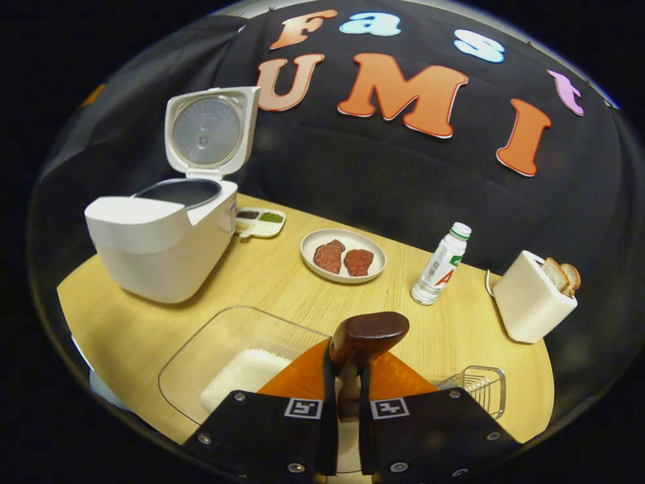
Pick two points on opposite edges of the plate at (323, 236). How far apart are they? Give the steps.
Actual span ≈ 19.9 cm
Edges: (301, 247), (384, 265)
Apparent span = √((384 − 301)² + (265 − 247)²) = 85 px
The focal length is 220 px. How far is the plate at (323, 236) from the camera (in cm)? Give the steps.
Distance from the camera = focal length × actual span ÷ apparent span = 220 × 19.9 ÷ 85 = 51.5 cm
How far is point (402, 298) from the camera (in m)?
0.421
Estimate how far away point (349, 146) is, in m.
0.619
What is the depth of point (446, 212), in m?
0.635
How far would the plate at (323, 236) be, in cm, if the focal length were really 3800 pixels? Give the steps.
Distance from the camera = focal length × actual span ÷ apparent span = 3800 × 19.9 ÷ 85 = 889.6 cm
